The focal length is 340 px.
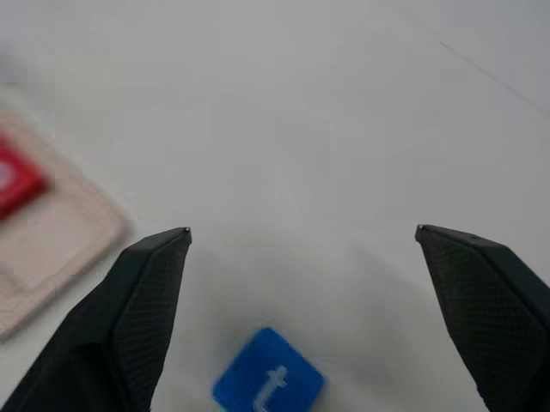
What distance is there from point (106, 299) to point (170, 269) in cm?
2.3

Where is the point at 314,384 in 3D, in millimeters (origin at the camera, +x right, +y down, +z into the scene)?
(16, 65, 123)

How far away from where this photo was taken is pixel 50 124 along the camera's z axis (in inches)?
5.90

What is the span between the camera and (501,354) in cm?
6.5

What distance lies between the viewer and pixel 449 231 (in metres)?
0.092

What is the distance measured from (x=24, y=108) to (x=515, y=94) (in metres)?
0.303

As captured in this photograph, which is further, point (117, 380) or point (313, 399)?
point (313, 399)

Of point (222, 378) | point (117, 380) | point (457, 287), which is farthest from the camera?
point (222, 378)

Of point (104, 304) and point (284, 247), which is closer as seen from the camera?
point (104, 304)

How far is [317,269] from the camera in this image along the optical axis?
5.80 inches

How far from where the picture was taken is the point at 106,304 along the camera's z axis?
2.43 inches

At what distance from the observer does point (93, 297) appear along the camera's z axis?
0.063 m

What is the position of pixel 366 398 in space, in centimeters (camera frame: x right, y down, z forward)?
(3.5, 7.1, 12.4)

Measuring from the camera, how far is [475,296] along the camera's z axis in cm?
7.4

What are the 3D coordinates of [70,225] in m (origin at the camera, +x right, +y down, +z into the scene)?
(-0.079, 0.008, 0.133)

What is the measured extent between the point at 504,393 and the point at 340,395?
0.072 meters

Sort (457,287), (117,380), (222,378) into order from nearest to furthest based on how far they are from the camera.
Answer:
1. (117,380)
2. (457,287)
3. (222,378)

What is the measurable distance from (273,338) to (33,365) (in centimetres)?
8.6

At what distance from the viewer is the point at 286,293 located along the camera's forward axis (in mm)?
139

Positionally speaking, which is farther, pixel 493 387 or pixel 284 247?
pixel 284 247

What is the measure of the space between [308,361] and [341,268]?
4.2cm

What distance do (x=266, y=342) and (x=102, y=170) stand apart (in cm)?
10.0

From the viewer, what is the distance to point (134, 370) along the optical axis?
0.063 meters
